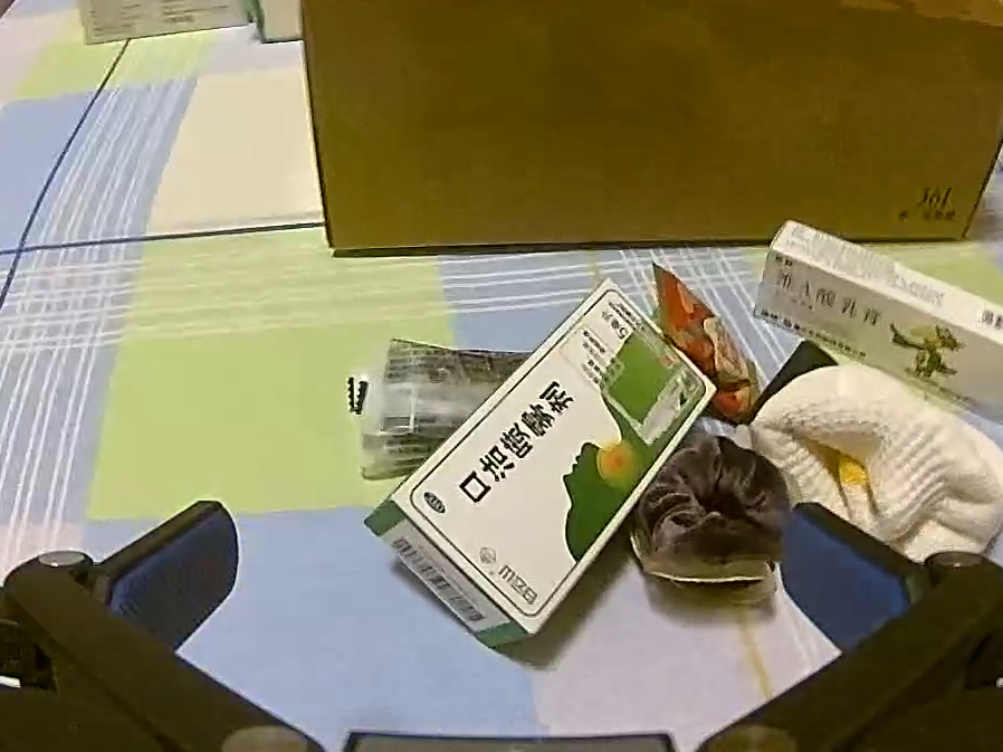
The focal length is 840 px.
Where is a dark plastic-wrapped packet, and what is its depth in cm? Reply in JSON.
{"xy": [411, 398], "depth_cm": 29.1}
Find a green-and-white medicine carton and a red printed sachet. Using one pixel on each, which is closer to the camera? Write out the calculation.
Green-and-white medicine carton: at (545, 470), depth: about 24.5 cm
Red printed sachet: at (701, 325), depth: about 30.3 cm
Compare the depths: 24.5 < 30.3
Closer to the camera: green-and-white medicine carton
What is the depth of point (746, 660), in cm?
23.9
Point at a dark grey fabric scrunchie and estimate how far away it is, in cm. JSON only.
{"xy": [707, 510], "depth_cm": 25.1}
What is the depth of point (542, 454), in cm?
24.7
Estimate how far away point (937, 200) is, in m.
0.39
